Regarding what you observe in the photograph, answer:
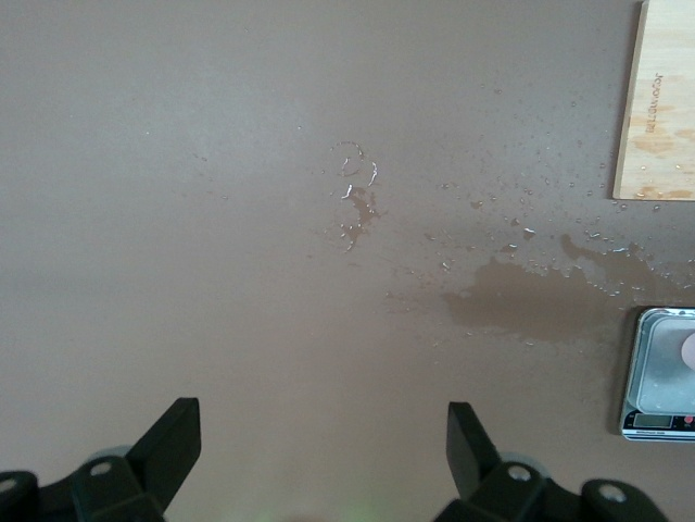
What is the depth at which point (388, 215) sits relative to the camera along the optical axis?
0.571 meters

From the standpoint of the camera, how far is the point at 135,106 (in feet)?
1.790

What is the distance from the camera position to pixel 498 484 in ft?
0.329

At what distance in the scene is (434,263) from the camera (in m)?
0.584

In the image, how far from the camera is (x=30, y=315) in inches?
23.91

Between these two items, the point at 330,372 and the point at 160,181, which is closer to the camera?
the point at 160,181

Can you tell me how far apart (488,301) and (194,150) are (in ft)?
1.480

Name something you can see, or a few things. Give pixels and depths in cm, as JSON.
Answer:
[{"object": "board", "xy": [662, 109], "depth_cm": 52.6}, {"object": "scale", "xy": [659, 373], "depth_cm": 57.1}]

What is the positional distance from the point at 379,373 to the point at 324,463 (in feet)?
0.571

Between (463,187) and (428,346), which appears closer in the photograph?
(463,187)

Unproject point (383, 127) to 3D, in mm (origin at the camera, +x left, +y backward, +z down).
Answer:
(-43, -548, -180)

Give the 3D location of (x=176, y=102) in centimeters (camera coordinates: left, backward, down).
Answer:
(22.7, -54.4, -21.2)

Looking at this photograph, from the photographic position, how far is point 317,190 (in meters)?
0.565

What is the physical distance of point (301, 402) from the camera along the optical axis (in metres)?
0.630

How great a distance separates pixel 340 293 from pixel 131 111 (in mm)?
366

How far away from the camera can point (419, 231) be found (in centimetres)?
57.5

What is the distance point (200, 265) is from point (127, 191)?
138 millimetres
